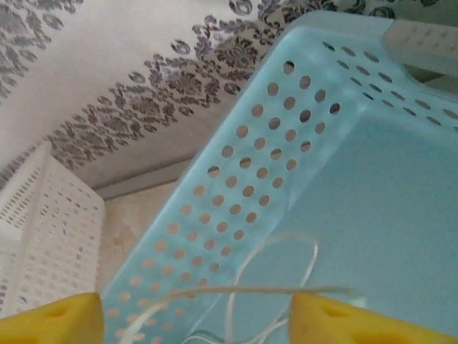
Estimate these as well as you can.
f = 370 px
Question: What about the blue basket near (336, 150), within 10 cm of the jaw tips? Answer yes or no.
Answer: no

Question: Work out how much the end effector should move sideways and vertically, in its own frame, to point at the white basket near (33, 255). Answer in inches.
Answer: The gripper should go 6.1 in left and 5.9 in down.

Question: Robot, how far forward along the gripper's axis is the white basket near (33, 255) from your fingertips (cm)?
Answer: 21.3 cm forward.

